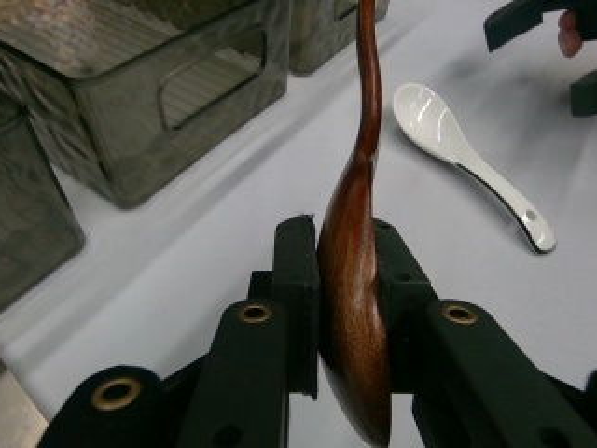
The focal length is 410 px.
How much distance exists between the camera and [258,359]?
0.059 meters

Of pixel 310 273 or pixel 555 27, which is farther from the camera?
pixel 555 27

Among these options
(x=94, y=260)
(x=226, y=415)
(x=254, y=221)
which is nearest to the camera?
(x=226, y=415)

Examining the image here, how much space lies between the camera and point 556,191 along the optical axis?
0.252m

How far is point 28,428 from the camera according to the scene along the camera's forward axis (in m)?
0.146

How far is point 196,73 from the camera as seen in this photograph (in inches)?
11.55

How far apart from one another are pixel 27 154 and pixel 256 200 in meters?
0.111

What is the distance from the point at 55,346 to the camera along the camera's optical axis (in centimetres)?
16.8

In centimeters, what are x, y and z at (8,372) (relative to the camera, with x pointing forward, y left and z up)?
(15.6, 11.3, -5.8)

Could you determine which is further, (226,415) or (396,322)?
(396,322)

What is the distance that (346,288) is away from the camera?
0.080 meters

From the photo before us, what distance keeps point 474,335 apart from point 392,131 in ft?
0.751

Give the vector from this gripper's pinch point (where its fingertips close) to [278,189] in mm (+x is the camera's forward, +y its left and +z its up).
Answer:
(120, 20, 27)

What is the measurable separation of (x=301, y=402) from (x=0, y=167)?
142 millimetres

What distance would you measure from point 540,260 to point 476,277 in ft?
0.133

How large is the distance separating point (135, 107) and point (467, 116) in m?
0.229

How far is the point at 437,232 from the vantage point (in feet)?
0.734

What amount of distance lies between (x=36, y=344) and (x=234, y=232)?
9.9cm

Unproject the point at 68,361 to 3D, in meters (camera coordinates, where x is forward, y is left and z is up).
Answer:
(0.164, 0.094, -0.056)

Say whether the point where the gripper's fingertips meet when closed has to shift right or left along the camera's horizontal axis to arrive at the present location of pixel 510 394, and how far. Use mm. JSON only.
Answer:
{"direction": "right", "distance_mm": 18}

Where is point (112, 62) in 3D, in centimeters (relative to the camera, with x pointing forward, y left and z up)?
(30.2, 13.9, 12.1)

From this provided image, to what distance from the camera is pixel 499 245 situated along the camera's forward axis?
0.222 m

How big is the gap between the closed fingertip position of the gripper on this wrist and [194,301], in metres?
0.096

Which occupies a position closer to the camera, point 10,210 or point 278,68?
point 10,210

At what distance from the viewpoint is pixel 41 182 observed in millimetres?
160

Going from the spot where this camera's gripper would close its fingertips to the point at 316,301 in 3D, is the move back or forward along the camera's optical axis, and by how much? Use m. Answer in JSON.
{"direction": "back", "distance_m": 0.037}

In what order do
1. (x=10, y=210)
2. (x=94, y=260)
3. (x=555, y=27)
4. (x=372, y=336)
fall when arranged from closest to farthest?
1. (x=372, y=336)
2. (x=10, y=210)
3. (x=94, y=260)
4. (x=555, y=27)
